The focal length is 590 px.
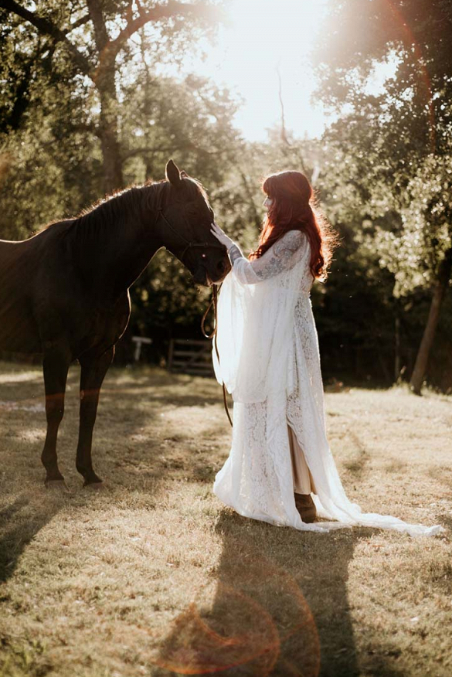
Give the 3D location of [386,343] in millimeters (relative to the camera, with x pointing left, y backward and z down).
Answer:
(-8501, -31300, 265)

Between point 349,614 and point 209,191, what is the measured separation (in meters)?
18.5

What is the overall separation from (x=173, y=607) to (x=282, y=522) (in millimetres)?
1548

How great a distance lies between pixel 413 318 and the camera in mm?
29111

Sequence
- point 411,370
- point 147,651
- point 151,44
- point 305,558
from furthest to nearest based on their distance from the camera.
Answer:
1. point 411,370
2. point 151,44
3. point 305,558
4. point 147,651

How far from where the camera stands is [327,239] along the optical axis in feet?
16.1

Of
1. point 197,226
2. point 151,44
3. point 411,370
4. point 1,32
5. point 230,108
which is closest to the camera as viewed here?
point 197,226

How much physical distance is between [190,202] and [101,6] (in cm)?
817

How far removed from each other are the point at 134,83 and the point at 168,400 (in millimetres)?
7801

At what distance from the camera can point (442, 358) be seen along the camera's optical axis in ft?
93.5

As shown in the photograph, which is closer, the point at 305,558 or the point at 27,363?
the point at 305,558

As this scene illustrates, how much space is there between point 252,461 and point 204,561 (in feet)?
3.36

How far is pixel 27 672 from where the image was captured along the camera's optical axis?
8.58 ft

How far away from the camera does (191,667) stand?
105 inches

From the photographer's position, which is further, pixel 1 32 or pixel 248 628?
pixel 1 32

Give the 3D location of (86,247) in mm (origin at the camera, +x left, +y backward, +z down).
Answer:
(1244, -5302, -812)

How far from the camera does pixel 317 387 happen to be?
4.88 meters

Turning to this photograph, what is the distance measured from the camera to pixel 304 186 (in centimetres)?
468

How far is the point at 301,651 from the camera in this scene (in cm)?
282

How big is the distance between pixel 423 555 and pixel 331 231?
2.77 meters

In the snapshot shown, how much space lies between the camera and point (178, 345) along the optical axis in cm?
2782

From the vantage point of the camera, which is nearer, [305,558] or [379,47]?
[305,558]

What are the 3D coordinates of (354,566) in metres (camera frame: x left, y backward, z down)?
(-0.85, -3.92, 1.51)
